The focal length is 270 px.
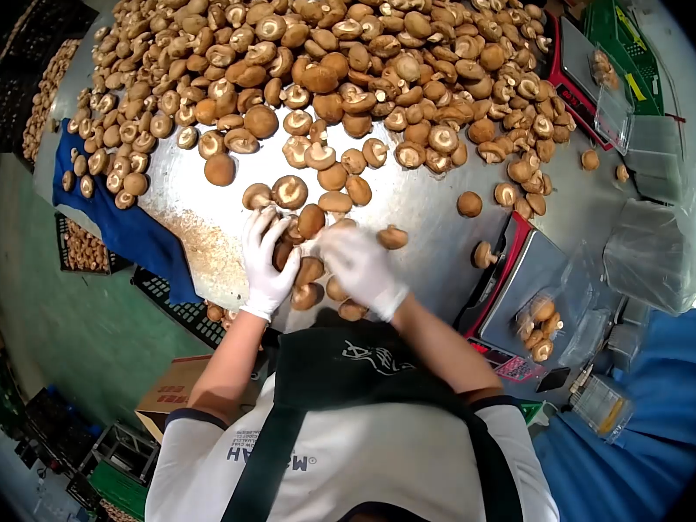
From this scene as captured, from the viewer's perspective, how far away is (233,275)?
0.46 meters

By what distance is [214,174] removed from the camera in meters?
0.38

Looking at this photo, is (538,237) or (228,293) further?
(228,293)

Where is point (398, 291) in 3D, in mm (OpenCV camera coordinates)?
(71, 42, 367)

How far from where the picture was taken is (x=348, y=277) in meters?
0.35

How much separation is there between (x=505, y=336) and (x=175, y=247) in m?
0.64

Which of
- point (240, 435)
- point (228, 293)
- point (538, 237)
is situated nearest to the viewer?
point (240, 435)

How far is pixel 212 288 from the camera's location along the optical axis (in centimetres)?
46.0

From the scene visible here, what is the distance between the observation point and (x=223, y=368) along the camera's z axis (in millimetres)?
344

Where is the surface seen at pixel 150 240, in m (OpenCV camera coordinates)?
(-0.391, -0.041, 0.424)

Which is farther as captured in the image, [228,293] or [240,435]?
[228,293]

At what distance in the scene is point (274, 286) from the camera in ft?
1.24

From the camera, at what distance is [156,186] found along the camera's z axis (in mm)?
402

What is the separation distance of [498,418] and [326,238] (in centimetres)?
33.4

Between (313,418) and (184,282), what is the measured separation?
0.39 metres

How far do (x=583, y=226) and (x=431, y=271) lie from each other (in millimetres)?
447

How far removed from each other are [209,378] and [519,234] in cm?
57.3

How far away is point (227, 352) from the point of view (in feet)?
1.17

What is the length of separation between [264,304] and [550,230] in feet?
2.01

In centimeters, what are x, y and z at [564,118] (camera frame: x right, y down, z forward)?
(48.5, -31.5, 38.1)

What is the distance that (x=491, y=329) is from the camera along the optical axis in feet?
1.36

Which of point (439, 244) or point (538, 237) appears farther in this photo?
point (439, 244)

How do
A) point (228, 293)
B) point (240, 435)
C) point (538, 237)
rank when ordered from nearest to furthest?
point (240, 435) < point (538, 237) < point (228, 293)
